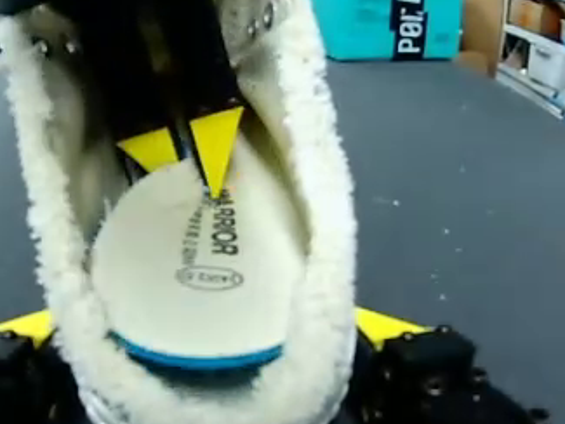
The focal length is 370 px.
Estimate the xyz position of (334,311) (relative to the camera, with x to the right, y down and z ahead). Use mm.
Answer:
(12, 21, 77)

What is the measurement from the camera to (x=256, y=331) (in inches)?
3.15

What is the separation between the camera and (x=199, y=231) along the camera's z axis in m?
0.107

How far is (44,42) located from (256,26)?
7.6cm

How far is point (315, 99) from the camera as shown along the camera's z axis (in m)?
0.098

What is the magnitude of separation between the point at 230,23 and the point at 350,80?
0.239 meters

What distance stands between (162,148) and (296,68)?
0.060 metres

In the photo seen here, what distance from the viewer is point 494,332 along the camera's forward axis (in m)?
0.116

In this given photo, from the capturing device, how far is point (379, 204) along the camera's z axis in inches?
6.98

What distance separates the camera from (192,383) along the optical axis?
0.227 ft

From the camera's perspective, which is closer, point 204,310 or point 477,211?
point 204,310

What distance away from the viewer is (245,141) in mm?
141

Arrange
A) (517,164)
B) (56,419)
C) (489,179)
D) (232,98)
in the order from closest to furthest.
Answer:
1. (56,419)
2. (232,98)
3. (489,179)
4. (517,164)

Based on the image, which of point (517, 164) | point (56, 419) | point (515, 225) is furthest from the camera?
point (517, 164)

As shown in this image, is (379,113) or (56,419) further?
(379,113)

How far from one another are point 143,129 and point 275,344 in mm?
90

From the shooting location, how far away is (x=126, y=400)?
62mm

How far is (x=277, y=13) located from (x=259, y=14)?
10mm

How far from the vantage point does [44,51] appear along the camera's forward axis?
0.092 metres

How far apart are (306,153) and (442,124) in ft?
0.716

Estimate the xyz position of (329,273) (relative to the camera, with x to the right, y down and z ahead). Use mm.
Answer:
(11, 14, 81)

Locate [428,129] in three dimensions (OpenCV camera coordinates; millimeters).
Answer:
(113, -58, 258)

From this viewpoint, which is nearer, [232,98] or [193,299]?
[193,299]
